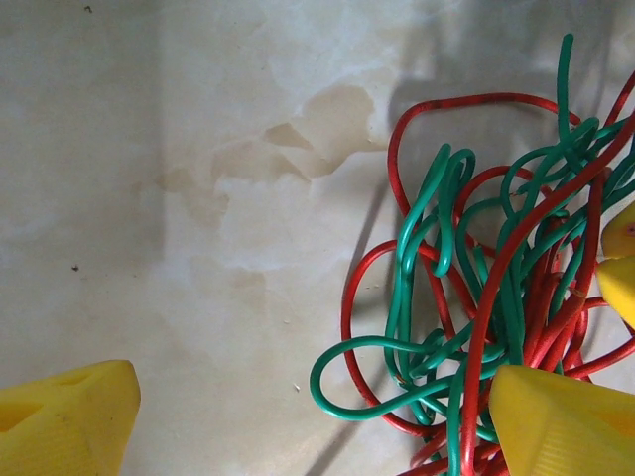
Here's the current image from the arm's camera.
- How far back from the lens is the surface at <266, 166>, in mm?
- The range from the camera to the surface at <266, 166> is 123 mm.
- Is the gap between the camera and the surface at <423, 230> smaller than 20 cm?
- yes
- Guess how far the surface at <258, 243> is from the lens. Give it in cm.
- Along the camera's viewing axis, the surface at <258, 243> is 12.1 cm out.
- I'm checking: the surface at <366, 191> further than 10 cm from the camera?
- yes
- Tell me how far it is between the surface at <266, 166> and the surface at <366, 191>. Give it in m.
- The estimated distance from the surface at <366, 191> to the surface at <266, 166> is 0.035 m.
